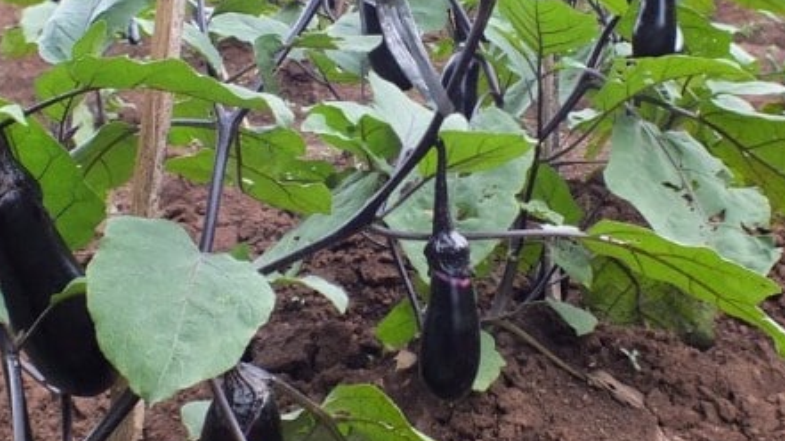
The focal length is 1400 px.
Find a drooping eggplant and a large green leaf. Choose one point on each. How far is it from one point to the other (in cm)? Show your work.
Drooping eggplant: at (32, 274), depth ≈ 90.1 cm
Large green leaf: at (155, 80), depth ≈ 88.0 cm
Gap in the image plane ≈ 14.8 cm
Depth gap = 90.1 - 88.0 = 2.1 cm
Distance = √(gap in the image plane² + depth gap²) = √(14.8² + 2.1²) = 14.9 cm
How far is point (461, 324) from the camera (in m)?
0.963
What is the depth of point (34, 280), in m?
0.902
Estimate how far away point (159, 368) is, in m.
0.761
